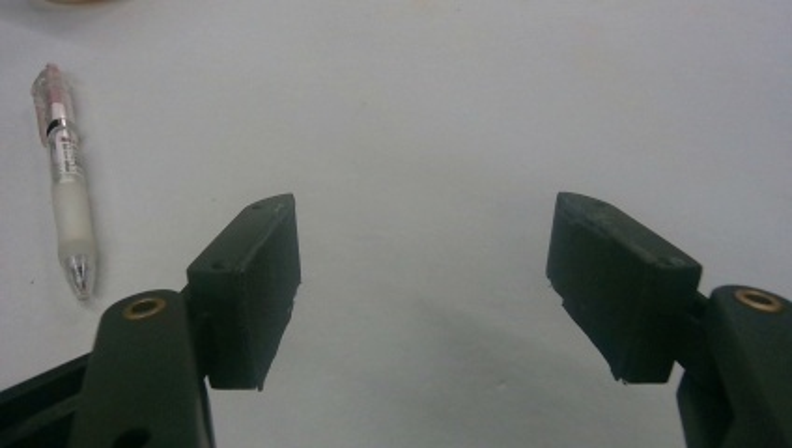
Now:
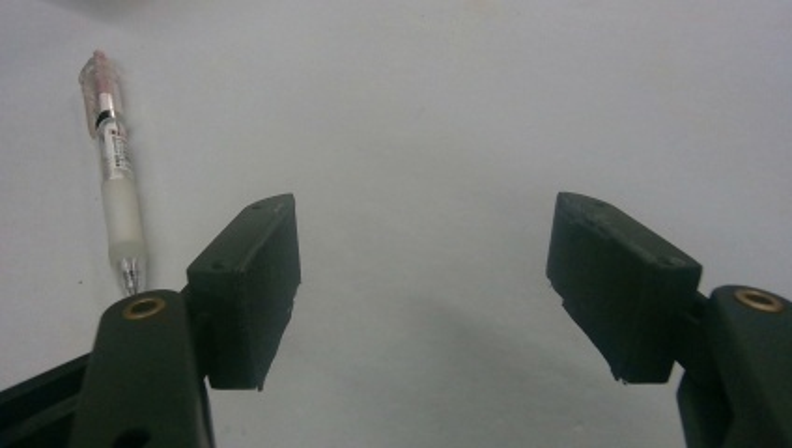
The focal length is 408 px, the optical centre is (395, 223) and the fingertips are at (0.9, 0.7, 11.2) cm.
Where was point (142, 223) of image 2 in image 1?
[93, 224]
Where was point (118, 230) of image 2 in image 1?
[67, 230]
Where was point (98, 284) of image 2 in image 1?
[50, 283]
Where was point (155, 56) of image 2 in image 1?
[108, 67]
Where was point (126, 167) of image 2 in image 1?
[76, 171]
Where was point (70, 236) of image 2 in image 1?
[22, 239]
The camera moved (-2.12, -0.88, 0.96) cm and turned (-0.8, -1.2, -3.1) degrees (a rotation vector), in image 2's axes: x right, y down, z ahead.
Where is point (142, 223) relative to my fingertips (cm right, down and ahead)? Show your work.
Match in image 1: (93, 224)
Lens distortion: small
Corrected for the turn = (93, 224) rotated by (0.8, 1.2, 3.1) degrees = (106, 202)
Parallax in x = 106 − 142 = -36 px
Pixels from centre = 106 − 395 = -289 px
Depth = (focal length × move right − pixels from centre × move ahead) / parallax = (408 × (-2.12) − (-289) × 0.96) / (-36) = (-864.96 − (-277.44)) / (-36) = -587.52 / (-36) = 16.3 cm
Right of the camera = (x − centre x) × depth / focal length = (142 − 395) × 16.3 / 408 = -10.1 cm
Down from the camera = (y − centre y) × depth / focal length = (223 − 223) × 16.3 / 408 = 0.0 cm
Offset = (right, down, depth) − fingertips = (-10.1, 0.0, 16.3) − (0.9, 0.7, 11.2) = (-11.0, -0.7, 5.1) cm
If I closed now, would that point be between the fingertips? no
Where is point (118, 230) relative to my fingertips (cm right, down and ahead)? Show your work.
Match in image 1: (67, 230)
Lens distortion: small
Corrected for the turn = (67, 230) rotated by (0.8, 1.2, 3.1) degrees = (81, 207)
Parallax in x = 81 − 118 = -37 px
Pixels from centre = 81 − 395 = -314 px
Depth = (focal length × move right − pixels from centre × move ahead) / parallax = (408 × (-2.12) − (-314) × 0.96) / (-37) = (-864.96 − (-301.44)) / (-37) = -563.52 / (-37) = 15.2 cm
Right of the camera = (x − centre x) × depth / focal length = (118 − 395) × 15.2 / 408 = -10.3 cm
Down from the camera = (y − centre y) × depth / focal length = (230 − 223) × 15.2 / 408 = 0.3 cm
Offset = (right, down, depth) − fingertips = (-10.3, 0.3, 15.2) − (0.9, 0.7, 11.2) = (-11.2, -0.4, 4.0) cm
If I closed now, would that point be between the fingertips? no
